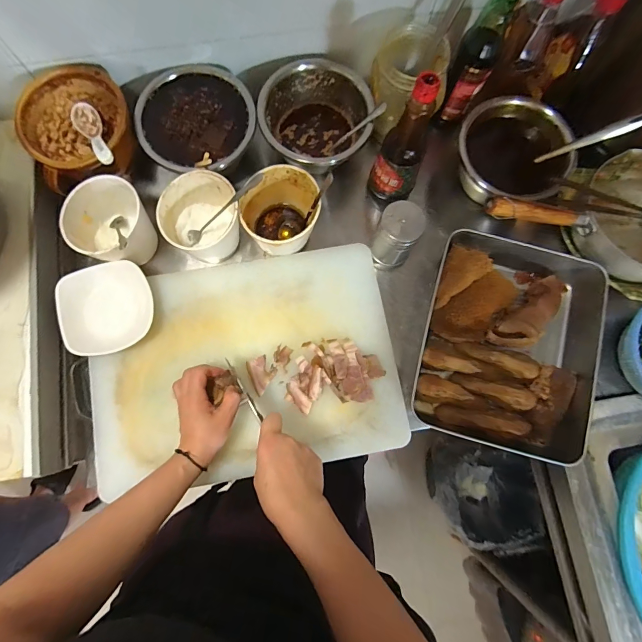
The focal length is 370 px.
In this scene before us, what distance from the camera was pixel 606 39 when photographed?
524 millimetres

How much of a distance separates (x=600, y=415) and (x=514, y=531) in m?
0.620

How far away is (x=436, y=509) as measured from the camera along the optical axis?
119.9cm

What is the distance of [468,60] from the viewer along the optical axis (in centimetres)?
53.7

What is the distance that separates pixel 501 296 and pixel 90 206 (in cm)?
63.1

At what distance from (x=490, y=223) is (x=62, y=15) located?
759 millimetres

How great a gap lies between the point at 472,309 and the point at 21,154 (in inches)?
28.43

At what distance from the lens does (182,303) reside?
54.5cm

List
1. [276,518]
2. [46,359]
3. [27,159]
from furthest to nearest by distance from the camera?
[27,159] > [46,359] > [276,518]

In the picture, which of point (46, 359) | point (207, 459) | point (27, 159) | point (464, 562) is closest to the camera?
point (207, 459)

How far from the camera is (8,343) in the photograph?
48.8 centimetres

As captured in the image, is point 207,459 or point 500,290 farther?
point 500,290

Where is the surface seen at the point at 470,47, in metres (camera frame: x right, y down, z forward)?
(0.209, -0.383, 0.526)

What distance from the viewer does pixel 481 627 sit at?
44.30 inches

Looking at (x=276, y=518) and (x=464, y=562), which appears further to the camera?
(x=464, y=562)

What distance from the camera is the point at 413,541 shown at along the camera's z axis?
118.9 cm

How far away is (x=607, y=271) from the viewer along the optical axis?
559 mm

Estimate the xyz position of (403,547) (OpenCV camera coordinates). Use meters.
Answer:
(0.269, 0.745, 1.185)

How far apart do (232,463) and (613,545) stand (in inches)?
21.99

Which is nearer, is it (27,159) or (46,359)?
(46,359)

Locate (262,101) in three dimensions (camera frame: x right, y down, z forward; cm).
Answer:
(-8.9, -33.2, 55.9)

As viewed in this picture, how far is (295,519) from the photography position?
0.344m

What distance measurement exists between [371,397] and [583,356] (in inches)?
12.49
